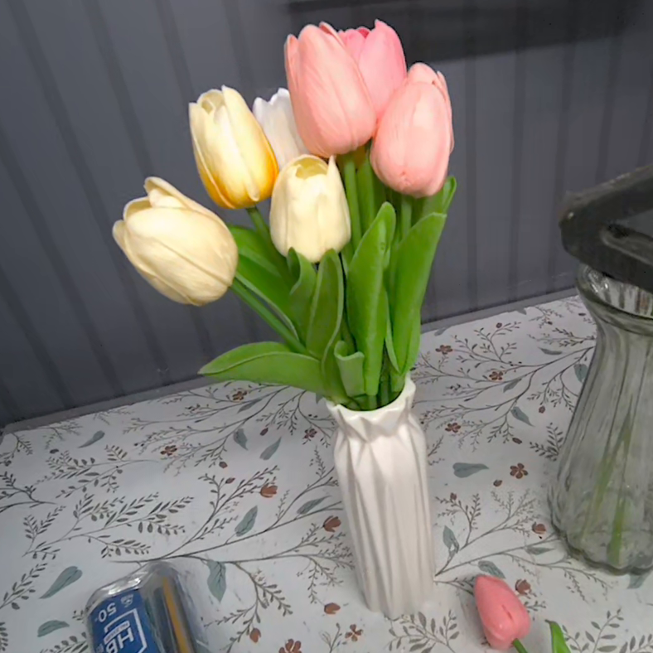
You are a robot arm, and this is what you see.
The coral-pink tulip at pixel (506, 621) to the white vase at pixel (379, 445), how far?
[A] 15 cm
[B] 8 cm
A

How wide do my fingers need to spread to hold the pink tulip at pixel (413, 145)?
[A] 6 cm
[B] 3 cm
B

The pink tulip at pixel (413, 145) or the white vase at pixel (379, 445): which one is nearer the camera?
[A] the white vase
[B] the pink tulip
B

From the camera, how far is the coral-pink tulip at pixel (506, 621)?
[A] 18 cm
[B] 37 cm
B

